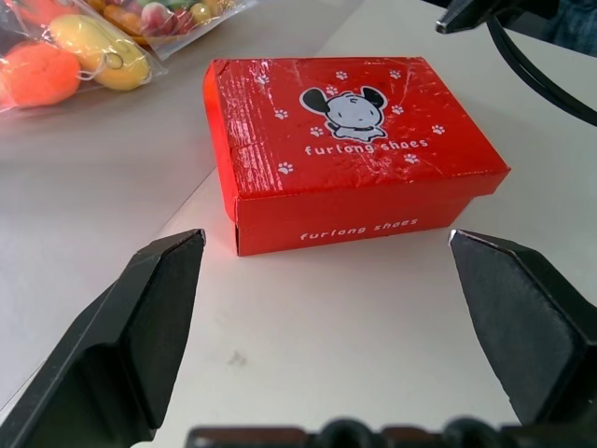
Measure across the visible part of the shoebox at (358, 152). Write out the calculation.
Actual size ≈ 15.3 cm
Edges: (346, 57), (370, 237)
Apparent size = √((370 - 346)² + (237 - 57)²) = 182 px
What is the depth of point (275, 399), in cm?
22.1
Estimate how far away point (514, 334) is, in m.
0.075
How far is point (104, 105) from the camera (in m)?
0.342
